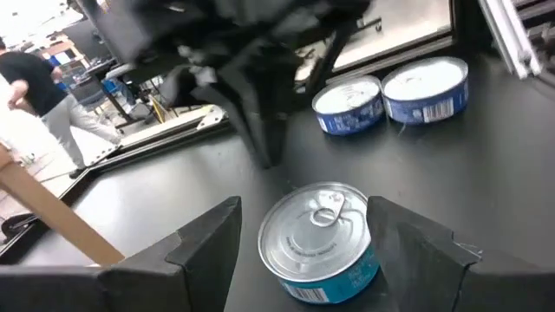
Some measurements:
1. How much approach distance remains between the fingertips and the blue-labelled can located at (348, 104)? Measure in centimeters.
23.5
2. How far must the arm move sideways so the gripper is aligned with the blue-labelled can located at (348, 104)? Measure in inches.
2.7 to the right
